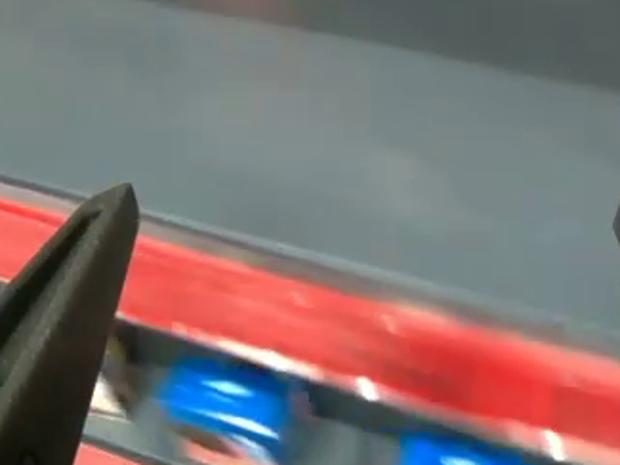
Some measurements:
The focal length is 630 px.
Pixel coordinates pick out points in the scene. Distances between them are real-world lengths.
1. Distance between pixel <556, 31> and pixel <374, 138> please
The distance is about 133 millimeters.
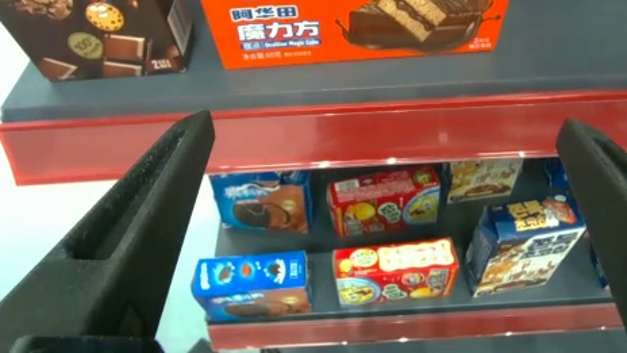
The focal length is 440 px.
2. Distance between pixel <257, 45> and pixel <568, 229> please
The distance is about 378 millimeters.
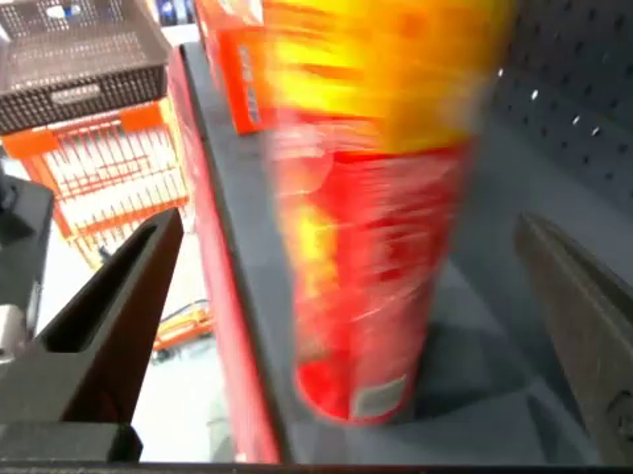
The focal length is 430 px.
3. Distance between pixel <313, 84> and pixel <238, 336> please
The distance is about 188 millimeters.
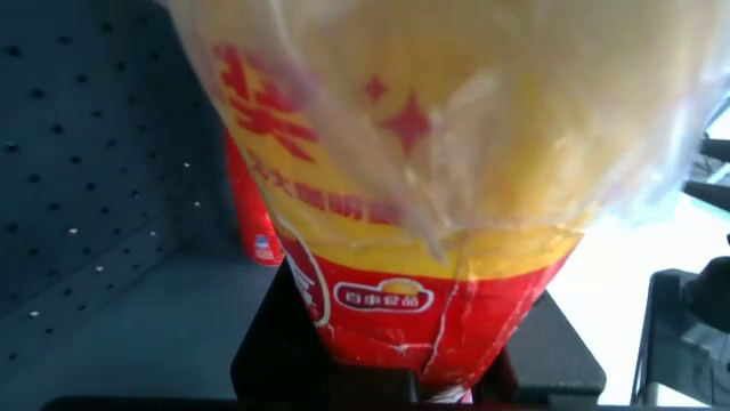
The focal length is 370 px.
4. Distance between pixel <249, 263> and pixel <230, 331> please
The distance is about 74 millimeters.
